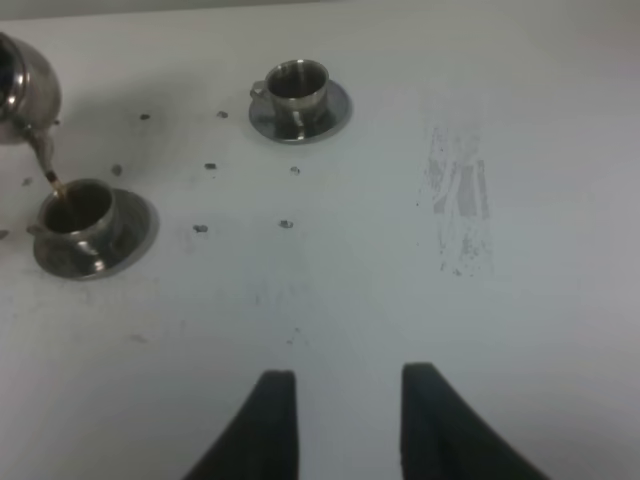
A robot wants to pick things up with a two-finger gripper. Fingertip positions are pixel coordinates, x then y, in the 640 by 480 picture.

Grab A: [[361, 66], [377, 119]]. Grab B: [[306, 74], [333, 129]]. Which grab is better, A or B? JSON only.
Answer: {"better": "B", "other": "misses"}

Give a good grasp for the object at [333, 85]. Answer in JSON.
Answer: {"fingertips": [[252, 118], [345, 106]]}

